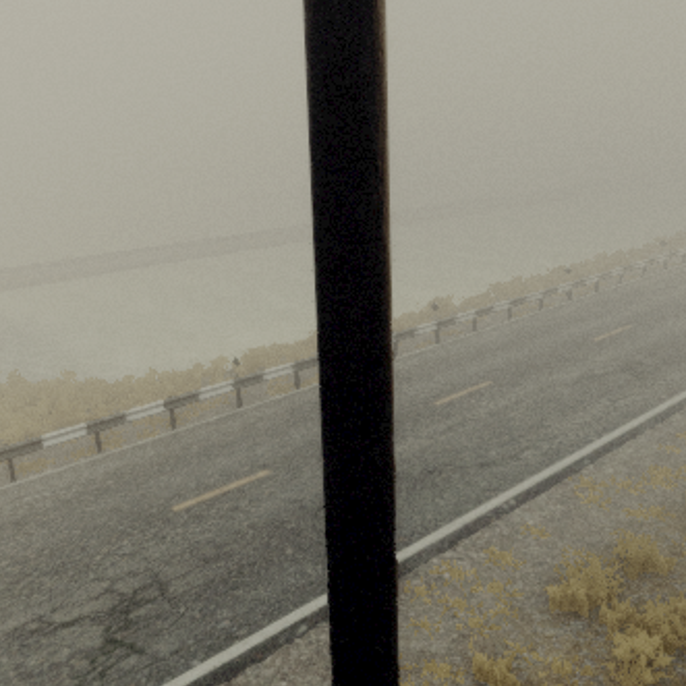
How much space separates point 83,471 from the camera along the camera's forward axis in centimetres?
1373

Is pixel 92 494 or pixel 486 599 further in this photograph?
pixel 92 494

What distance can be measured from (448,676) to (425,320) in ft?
57.7

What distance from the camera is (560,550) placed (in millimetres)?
11277

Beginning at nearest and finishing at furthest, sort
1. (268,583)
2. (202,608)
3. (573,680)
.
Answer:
(573,680) → (202,608) → (268,583)

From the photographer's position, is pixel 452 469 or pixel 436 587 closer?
pixel 436 587

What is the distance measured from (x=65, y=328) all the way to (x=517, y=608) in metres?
25.3

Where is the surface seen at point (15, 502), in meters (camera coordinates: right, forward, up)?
(-6.52, 12.38, -3.18)

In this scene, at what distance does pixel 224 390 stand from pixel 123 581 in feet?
24.0

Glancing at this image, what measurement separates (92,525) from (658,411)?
1268 cm

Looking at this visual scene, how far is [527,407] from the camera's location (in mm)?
16570

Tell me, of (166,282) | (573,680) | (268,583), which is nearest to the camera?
(573,680)

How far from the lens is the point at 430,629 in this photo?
9383 millimetres

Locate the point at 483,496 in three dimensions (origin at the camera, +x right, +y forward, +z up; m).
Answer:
(2.44, 12.61, -2.78)

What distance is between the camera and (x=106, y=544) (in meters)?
10.9

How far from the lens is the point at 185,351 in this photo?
25196mm

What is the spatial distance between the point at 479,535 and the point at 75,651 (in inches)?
261

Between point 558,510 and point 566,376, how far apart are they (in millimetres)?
6817

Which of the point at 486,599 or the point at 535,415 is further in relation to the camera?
the point at 535,415

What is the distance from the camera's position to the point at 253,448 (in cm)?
1453
